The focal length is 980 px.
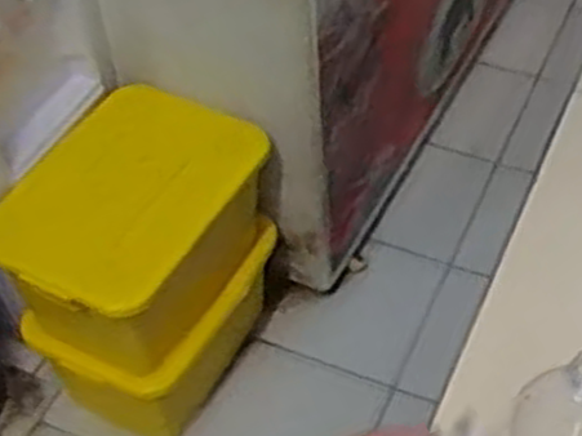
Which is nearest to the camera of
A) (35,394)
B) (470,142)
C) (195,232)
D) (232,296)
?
(195,232)

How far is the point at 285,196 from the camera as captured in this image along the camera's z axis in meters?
1.76

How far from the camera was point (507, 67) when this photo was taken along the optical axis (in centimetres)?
253.4

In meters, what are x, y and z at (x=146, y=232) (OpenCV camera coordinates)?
(-0.212, 0.022, 1.456)

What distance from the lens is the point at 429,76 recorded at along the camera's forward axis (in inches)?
84.50

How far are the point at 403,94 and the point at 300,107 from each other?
317mm

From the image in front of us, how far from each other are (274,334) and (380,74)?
622 millimetres

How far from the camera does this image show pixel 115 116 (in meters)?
1.62

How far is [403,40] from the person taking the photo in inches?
68.66

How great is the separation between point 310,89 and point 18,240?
1.644 ft

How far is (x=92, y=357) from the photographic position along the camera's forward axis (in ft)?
5.50

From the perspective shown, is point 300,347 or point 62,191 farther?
point 300,347

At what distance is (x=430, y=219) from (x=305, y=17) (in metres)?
0.77

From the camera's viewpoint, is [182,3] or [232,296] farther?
[232,296]

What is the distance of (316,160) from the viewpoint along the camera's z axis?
66.53 inches

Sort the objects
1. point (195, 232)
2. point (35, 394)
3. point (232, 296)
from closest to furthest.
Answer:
point (195, 232)
point (232, 296)
point (35, 394)

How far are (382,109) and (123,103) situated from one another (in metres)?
0.48

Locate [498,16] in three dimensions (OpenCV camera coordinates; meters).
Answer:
(0.552, -0.537, 2.580)

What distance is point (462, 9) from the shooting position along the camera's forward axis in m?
2.14

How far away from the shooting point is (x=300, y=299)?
207.5 cm

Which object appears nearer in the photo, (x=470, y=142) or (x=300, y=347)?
(x=300, y=347)

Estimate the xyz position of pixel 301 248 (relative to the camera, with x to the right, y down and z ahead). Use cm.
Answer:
(2.0, 5.7, 185.5)

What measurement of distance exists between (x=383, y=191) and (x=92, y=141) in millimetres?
676
